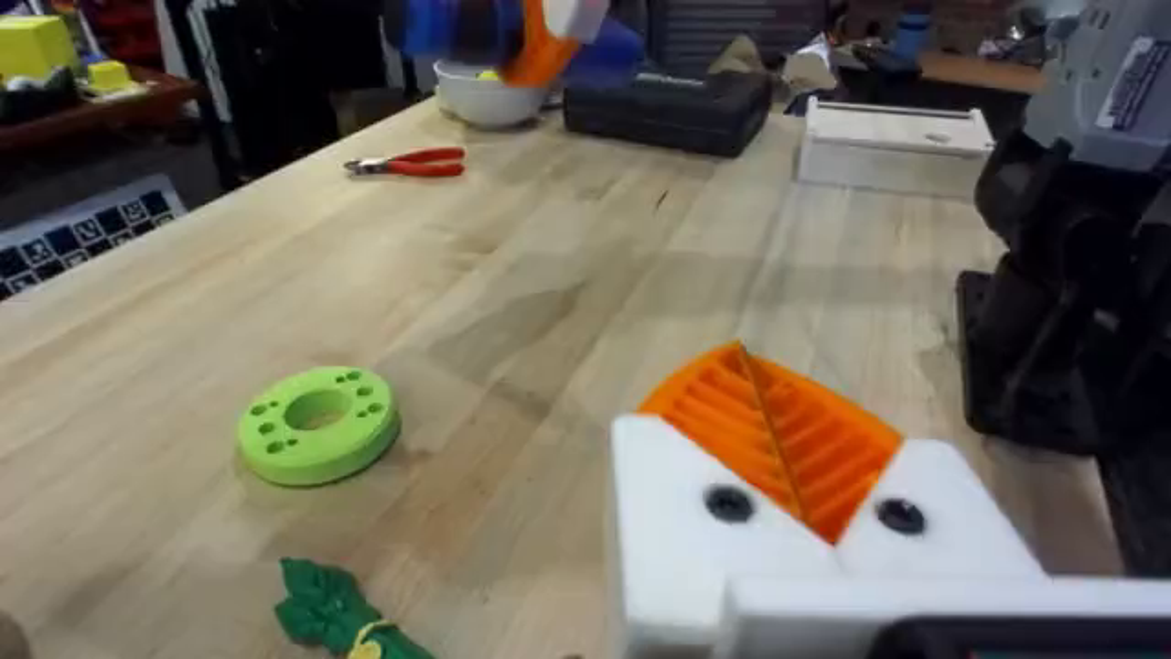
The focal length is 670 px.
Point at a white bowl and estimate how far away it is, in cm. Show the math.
Location: (489, 103)
Opposite edges: (438, 83), (535, 115)
Span in pixels = sqrt((535 - 438)^2 + (115 - 83)^2) = 102 px
Real span: about 12.6 cm
Depth = focal length * real span / span in pixels = 670 * 12.6 / 102 = 82.8 cm
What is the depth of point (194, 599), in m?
0.32
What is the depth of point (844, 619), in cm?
8.3
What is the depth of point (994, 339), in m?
0.45
